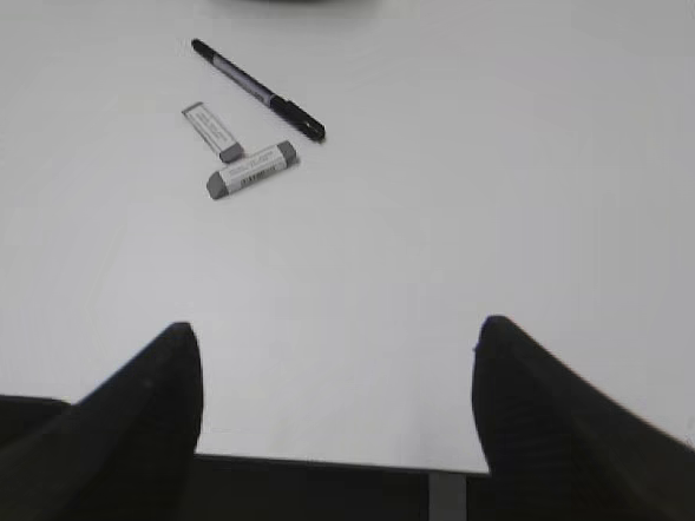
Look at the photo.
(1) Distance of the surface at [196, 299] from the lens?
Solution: 14.2 inches
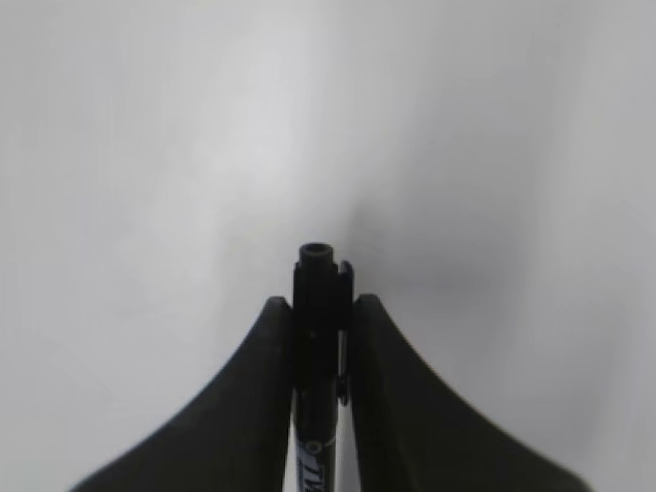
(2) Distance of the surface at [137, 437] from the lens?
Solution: 7.8 inches
